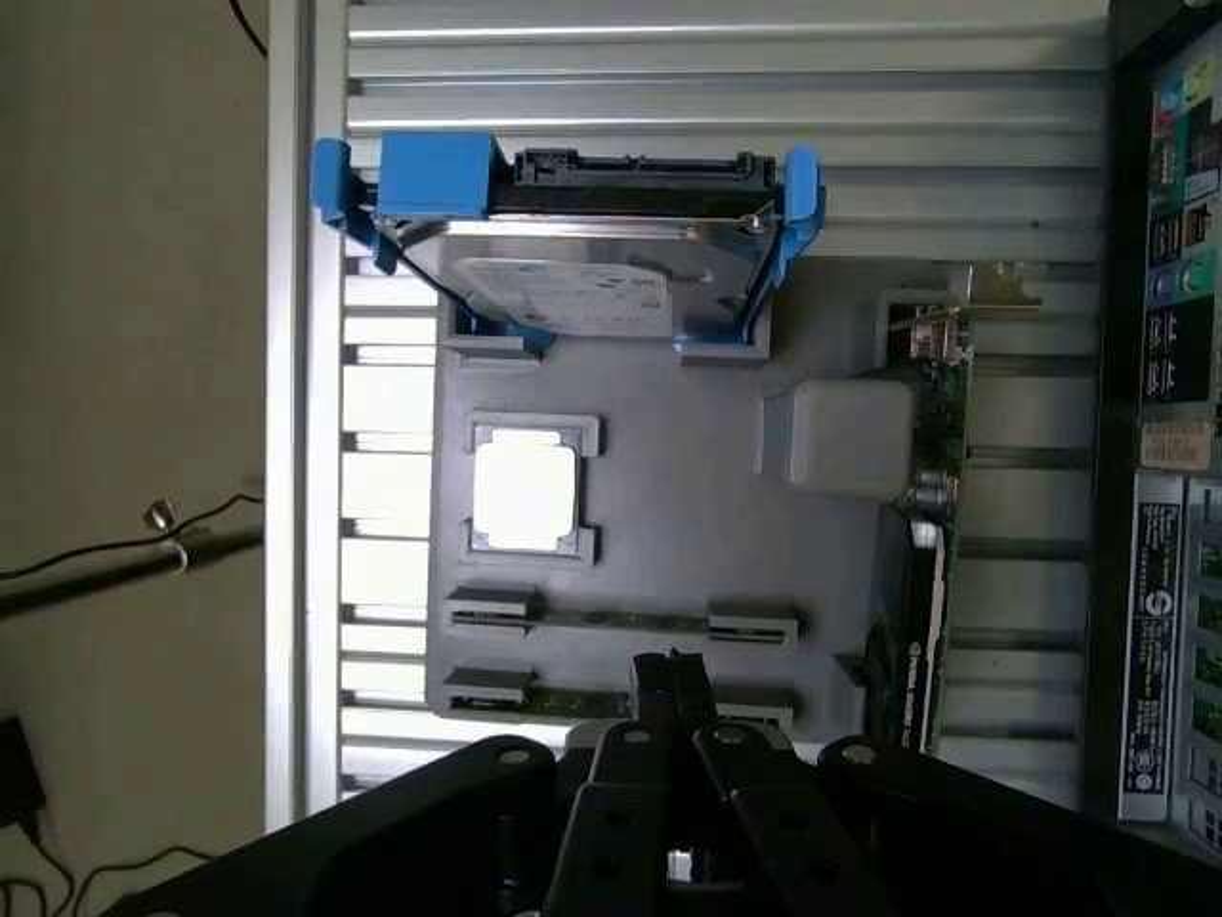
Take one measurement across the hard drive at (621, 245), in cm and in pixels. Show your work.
Physical span ≈ 11.3 cm
Edges: (349, 234), (796, 253)
Span in the image = √((796 - 349)² + (253 - 234)²) = 447 px
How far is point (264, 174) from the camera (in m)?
1.188
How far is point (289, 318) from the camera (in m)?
0.342
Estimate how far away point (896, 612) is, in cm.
25.5
